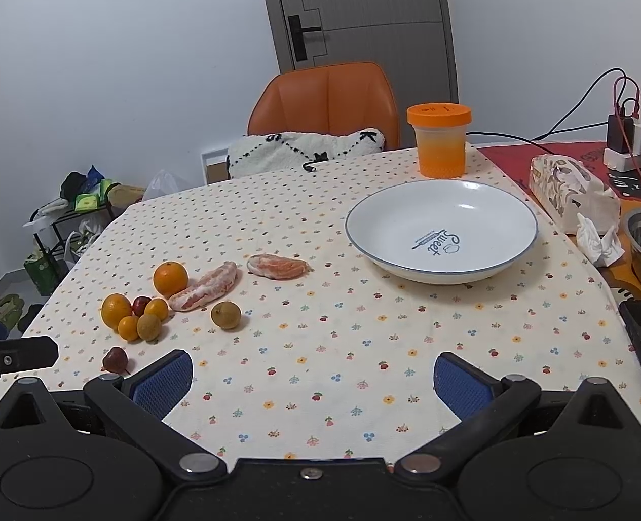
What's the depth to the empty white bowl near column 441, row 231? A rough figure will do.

42 cm.

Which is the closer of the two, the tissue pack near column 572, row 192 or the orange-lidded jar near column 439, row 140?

The tissue pack.

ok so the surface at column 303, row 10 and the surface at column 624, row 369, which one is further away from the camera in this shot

The surface at column 303, row 10.

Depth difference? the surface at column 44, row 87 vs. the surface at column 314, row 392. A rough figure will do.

126 cm.

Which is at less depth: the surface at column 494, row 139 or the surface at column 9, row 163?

The surface at column 494, row 139.

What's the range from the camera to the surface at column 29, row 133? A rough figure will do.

165 cm.

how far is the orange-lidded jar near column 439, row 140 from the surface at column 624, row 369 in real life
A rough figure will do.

41 cm.

